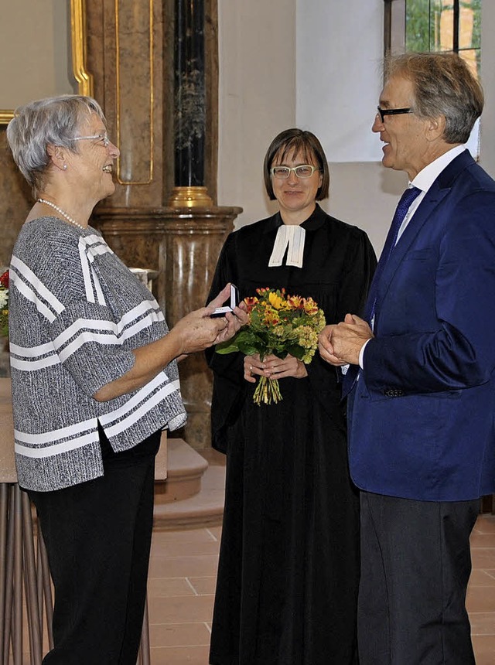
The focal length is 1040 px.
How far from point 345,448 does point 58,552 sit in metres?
1.29

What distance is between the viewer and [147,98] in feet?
25.3

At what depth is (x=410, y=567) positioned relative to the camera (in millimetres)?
2668

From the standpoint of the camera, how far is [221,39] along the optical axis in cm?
793

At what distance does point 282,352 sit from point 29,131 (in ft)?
3.91

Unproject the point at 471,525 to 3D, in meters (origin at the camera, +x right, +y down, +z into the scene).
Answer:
(0.59, 0.51, 2.72)

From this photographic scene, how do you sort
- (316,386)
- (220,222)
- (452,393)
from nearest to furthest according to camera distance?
(452,393) < (316,386) < (220,222)

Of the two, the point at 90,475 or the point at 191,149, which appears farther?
the point at 191,149

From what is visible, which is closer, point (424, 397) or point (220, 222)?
point (424, 397)

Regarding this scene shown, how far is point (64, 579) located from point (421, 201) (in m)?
1.38

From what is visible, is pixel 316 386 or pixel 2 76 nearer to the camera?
pixel 316 386

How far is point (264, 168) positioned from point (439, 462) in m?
1.70

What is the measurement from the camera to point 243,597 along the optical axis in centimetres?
367

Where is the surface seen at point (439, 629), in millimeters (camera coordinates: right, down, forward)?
(496, 765, 2670)

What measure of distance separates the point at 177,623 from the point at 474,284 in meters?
2.66

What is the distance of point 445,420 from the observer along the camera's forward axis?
262cm

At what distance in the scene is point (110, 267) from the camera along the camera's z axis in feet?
9.12

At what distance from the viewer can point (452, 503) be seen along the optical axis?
2660 mm

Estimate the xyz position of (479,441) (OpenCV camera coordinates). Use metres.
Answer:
(0.59, 0.28, 2.64)

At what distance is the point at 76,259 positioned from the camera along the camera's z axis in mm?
2633

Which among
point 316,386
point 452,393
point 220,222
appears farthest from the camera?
point 220,222

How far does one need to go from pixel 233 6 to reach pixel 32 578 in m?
5.56

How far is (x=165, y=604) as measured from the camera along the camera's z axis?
192 inches
